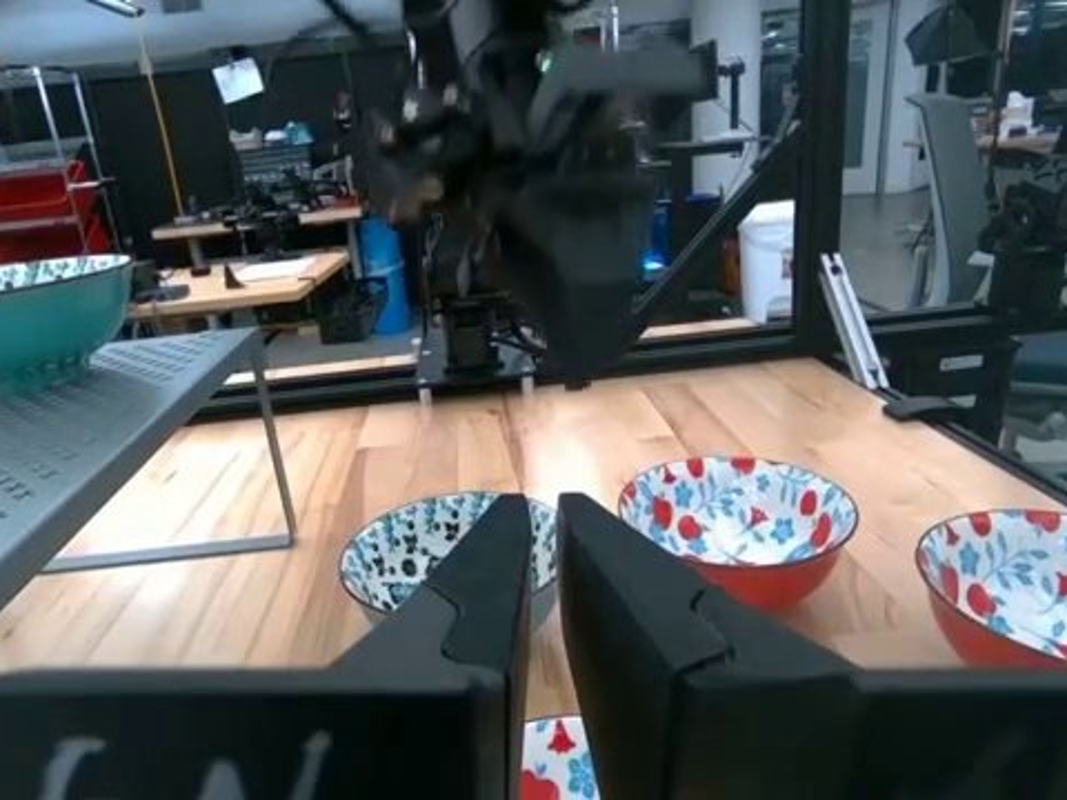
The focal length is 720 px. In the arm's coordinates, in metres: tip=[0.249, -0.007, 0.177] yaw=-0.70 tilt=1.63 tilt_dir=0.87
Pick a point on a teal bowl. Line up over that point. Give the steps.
Teal bowl: pixel (10, 323)
Spot straight below the gripper: below the picture
Error right in the picture ≈ -0.232 m
Error up in the picture ≈ 0.230 m
Picture right, in the arm's axes = (cos(yaw), sin(yaw)) = (cos(-0.70), sin(-0.70)) = (0.765, -0.644)
Picture up, in the arm's axes = (-sin(yaw), cos(yaw)) = (0.644, 0.765)
Move = error right × picture right + error up × picture up = -0.232 × (0.765, -0.644) + 0.230 × (0.644, 0.765) = (-0.029, 0.325) m
New position = tip + move = (0.249, -0.007) + (-0.029, 0.325) = (0.220, 0.318) m
Distance to move = √((-0.029)² + 0.325²) = 0.326 m
Lined up before the move (within 0.02 m)? 0.326 ≥ 0.02, so no
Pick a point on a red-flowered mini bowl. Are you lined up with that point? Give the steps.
Red-flowered mini bowl: pixel (750, 518)
Spot straight below the gripper: below the picture
Error right in the picture ≈ 0.134 m
Error up in the picture ≈ 0.291 m
Picture right, in the arm's axes = (cos(yaw), sin(yaw)) = (cos(-0.70), sin(-0.70)) = (0.765, -0.644)
Picture up, in the arm's axes = (-sin(yaw), cos(yaw)) = (0.644, 0.765)
Move = error right × picture right + error up × picture up = 0.134 × (0.765, -0.644) + 0.291 × (0.644, 0.765) = (0.290, 0.136) m
New position = tip + move = (0.249, -0.007) + (0.290, 0.136) = (0.539, 0.129) m
Distance to move = √(0.290² + 0.136²) = 0.320 m
Lined up (within 0.02 m)? 0.320 ≥ 0.02, so no
